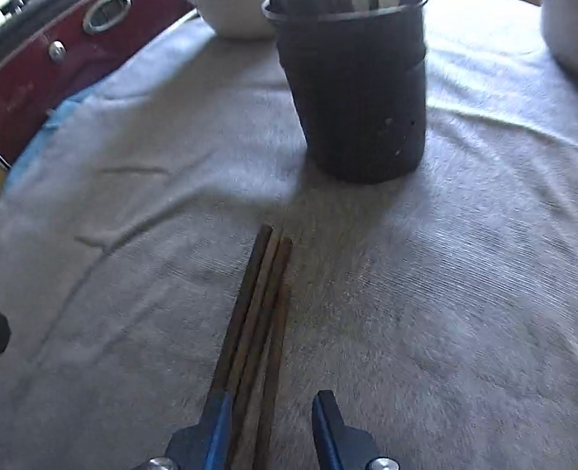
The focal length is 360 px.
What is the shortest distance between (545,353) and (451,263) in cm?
6.4

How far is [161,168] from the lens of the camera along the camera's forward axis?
26.3 cm

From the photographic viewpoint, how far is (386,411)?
0.430 ft

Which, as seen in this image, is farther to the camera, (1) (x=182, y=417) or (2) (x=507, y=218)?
(2) (x=507, y=218)

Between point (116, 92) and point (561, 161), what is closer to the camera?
point (561, 161)

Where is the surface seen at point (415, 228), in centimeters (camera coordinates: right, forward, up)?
(6.6, 18.0, 0.5)

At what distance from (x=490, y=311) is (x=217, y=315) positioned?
0.134 meters

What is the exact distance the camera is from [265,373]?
0.498 feet

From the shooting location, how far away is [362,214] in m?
0.193

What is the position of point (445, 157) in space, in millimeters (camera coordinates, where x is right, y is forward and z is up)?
(96, 206, 51)

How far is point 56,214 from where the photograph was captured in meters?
0.273

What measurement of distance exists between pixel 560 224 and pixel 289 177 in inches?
6.50

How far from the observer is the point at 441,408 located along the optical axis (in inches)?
4.96

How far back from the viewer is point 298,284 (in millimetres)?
175

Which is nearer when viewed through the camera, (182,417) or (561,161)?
(182,417)

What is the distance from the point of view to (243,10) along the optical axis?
331mm

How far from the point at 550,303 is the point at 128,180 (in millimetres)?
295

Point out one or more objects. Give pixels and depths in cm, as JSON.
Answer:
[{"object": "black utensil cup", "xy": [357, 86], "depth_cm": 15.3}, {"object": "grey-clothed counter", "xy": [495, 314], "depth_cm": 14.4}]
